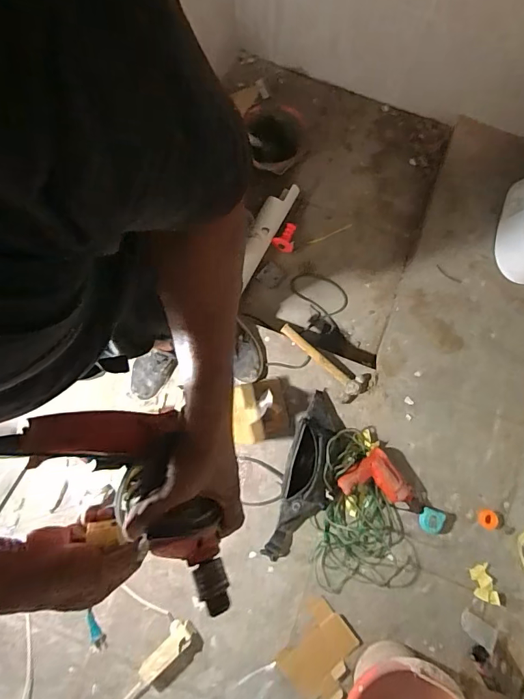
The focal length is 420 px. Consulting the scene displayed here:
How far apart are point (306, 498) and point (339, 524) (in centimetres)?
13.9

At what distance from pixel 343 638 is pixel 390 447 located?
53.7 centimetres

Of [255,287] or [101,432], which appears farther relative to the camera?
[255,287]

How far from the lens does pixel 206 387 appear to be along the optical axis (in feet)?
1.39

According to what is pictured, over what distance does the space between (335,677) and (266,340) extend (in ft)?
3.11

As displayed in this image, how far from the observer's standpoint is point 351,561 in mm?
1330

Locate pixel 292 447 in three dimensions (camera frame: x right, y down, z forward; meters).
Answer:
(0.098, 0.265, 1.291)

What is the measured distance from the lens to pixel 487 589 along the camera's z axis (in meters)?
1.30

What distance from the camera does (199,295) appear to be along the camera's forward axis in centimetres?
38.9

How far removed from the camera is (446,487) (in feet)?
4.32

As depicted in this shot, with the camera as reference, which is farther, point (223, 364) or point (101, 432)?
point (101, 432)

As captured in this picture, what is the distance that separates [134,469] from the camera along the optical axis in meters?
0.46

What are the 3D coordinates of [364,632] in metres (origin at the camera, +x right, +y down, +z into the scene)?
(0.300, 0.775, 1.320)

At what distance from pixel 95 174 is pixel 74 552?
14.74 inches

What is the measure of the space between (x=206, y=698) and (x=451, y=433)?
1.02m

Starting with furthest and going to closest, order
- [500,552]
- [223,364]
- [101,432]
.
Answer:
[500,552]
[101,432]
[223,364]

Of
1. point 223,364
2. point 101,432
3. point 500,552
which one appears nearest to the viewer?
point 223,364

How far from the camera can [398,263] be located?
142.1 cm

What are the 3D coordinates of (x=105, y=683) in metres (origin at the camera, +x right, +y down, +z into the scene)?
(-0.422, 0.895, 1.361)

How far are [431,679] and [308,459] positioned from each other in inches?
22.30

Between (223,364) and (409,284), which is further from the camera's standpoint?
(409,284)

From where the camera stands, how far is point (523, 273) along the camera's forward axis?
130.6 centimetres

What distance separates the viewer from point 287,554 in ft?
4.43
